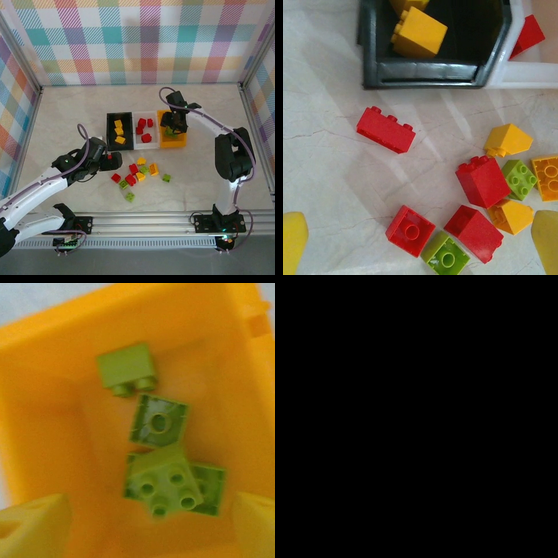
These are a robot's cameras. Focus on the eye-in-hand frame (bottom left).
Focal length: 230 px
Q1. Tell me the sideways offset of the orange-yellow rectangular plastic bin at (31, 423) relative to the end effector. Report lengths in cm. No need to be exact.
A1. left by 6

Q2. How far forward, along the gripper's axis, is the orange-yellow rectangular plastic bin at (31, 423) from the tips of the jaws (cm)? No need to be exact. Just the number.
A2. 3

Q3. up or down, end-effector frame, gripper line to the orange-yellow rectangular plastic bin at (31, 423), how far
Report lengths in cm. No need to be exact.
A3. up by 2

